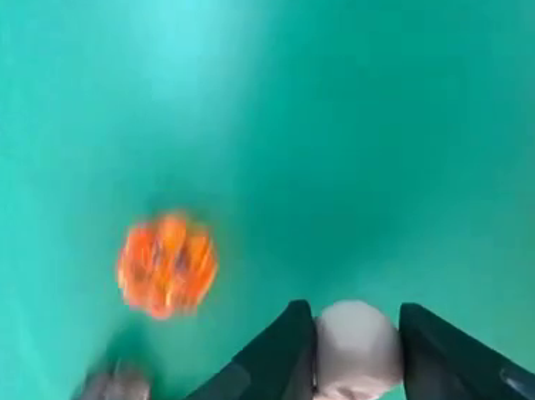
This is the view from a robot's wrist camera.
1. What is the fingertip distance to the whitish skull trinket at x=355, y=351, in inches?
0.6 in
